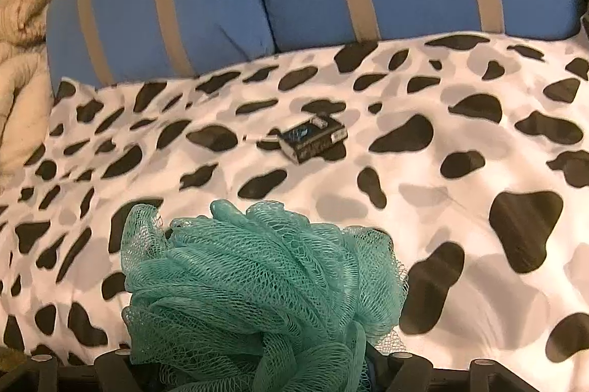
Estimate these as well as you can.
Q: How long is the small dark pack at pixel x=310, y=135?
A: ~0.079 m
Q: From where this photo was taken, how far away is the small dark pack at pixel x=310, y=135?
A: ~0.432 m
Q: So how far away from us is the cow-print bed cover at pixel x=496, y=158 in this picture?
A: ~0.313 m
